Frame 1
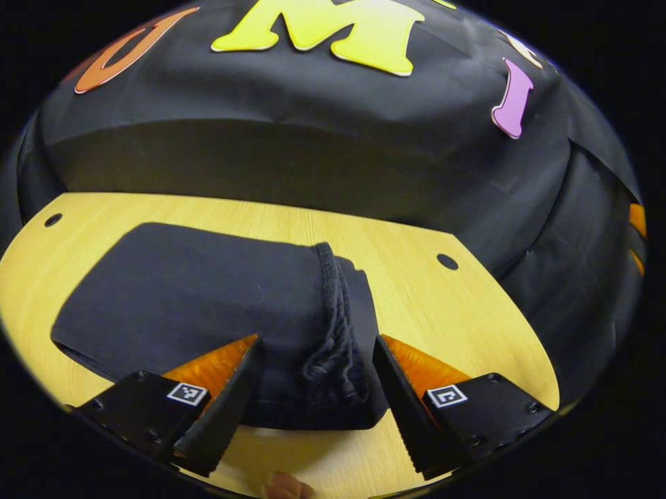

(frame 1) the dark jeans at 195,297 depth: 171 millimetres
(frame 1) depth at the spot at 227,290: 191 millimetres
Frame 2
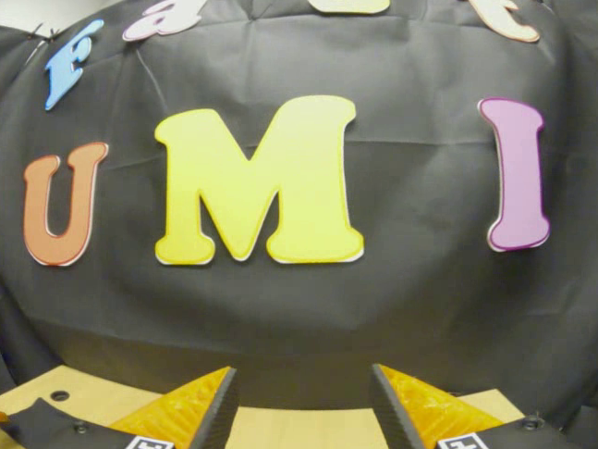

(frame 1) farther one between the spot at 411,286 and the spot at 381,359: the spot at 411,286
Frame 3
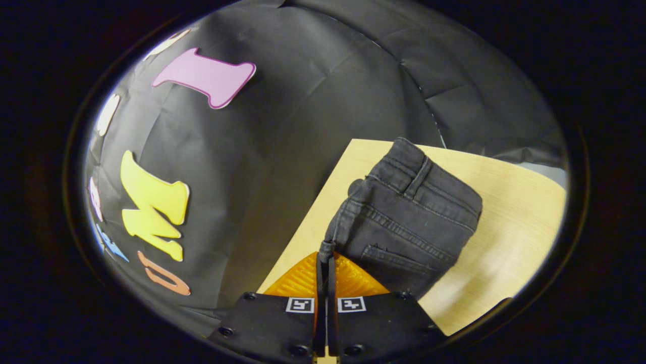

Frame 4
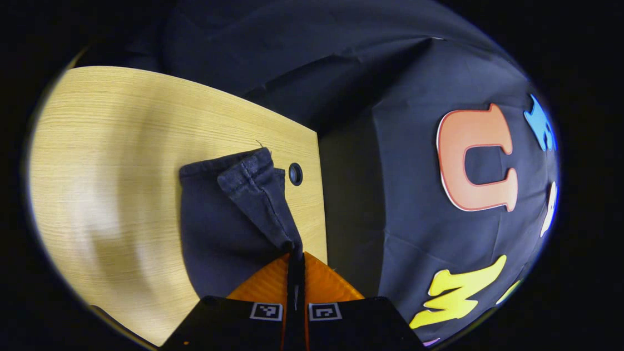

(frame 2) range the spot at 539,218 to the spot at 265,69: 575 millimetres
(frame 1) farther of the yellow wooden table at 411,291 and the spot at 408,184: the spot at 408,184
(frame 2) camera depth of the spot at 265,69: 478 millimetres
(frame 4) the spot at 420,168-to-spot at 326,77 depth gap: 103 millimetres
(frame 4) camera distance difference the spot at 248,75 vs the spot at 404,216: 100 millimetres
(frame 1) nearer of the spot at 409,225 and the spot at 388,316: the spot at 388,316
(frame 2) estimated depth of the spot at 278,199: 450 millimetres
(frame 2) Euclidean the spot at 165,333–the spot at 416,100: 652 millimetres
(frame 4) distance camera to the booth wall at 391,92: 367 millimetres
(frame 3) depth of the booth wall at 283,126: 366 millimetres
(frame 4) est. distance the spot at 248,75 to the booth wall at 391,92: 416 millimetres
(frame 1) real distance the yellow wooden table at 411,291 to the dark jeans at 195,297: 254 millimetres
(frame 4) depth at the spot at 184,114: 169 millimetres
